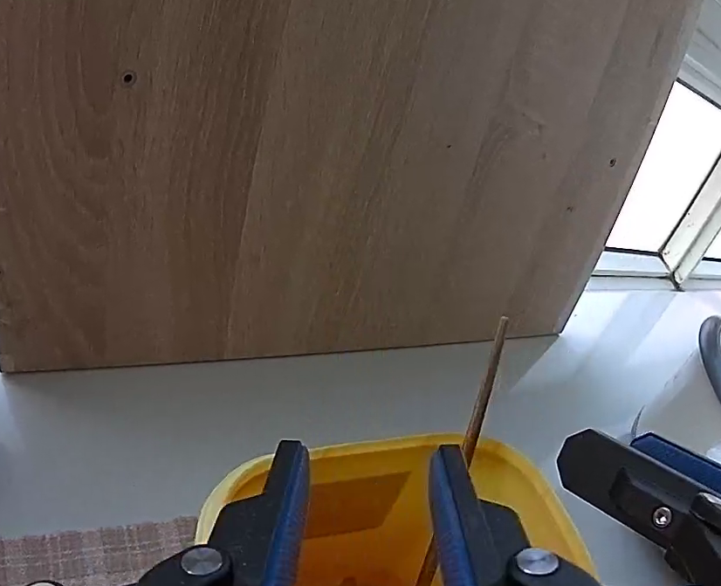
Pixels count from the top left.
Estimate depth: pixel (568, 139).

41.9 centimeters

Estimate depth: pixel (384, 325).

45.4 centimeters

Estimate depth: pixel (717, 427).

31.6 centimeters

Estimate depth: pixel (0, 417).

29.4 centimeters

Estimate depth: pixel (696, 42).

45.7 centimeters

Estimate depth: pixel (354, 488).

21.8 centimeters

